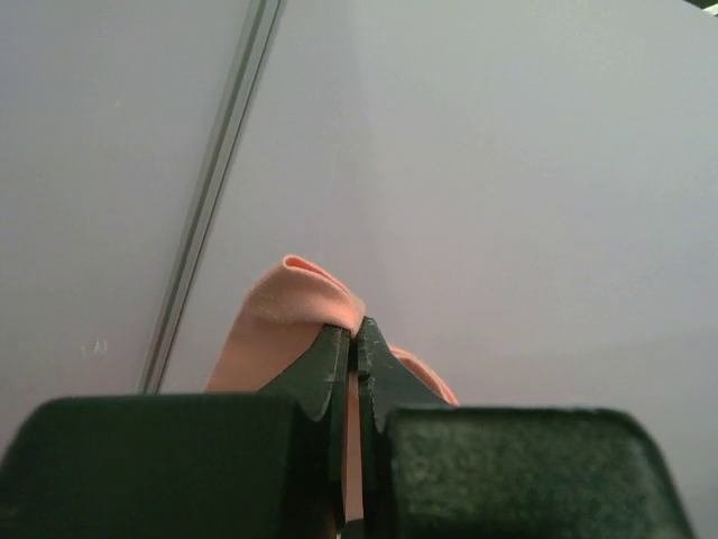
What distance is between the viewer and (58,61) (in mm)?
359

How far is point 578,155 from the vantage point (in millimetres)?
557

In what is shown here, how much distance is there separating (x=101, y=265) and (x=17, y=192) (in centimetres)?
14.4

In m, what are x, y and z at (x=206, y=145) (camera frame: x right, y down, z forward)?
(-0.213, -0.177, 0.602)

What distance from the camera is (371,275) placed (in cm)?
65.4

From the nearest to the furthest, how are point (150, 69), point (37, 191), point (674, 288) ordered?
point (37, 191) → point (150, 69) → point (674, 288)

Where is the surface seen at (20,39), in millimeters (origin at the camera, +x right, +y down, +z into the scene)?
(-256, -176, 327)

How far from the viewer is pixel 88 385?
0.589 meters

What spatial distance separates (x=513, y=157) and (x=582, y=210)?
11.8 centimetres

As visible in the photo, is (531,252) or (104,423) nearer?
(104,423)

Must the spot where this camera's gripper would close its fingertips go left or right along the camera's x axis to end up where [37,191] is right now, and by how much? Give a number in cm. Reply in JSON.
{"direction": "left", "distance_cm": 29.0}

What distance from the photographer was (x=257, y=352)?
140mm

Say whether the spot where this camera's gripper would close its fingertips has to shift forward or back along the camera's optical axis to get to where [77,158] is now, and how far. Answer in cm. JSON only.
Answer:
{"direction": "forward", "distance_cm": 26.3}

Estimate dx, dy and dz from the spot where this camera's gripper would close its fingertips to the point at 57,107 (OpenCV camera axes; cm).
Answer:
(-26.1, -16.4, 22.6)

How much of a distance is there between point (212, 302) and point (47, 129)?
38.1 centimetres

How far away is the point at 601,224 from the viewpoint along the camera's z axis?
1.902ft

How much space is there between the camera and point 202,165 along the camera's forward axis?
61.3 cm

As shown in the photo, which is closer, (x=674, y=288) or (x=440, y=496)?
(x=440, y=496)

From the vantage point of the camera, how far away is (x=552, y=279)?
614 millimetres

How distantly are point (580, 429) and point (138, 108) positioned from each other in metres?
0.519

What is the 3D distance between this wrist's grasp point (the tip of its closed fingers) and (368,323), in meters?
0.013

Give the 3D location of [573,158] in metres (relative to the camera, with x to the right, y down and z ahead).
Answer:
(0.274, -0.148, 0.559)

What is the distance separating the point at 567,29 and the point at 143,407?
0.623 meters

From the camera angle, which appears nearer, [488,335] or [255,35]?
[255,35]

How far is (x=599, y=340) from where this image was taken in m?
0.633

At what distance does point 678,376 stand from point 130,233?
0.780m

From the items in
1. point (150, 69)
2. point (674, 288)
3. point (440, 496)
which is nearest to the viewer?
point (440, 496)
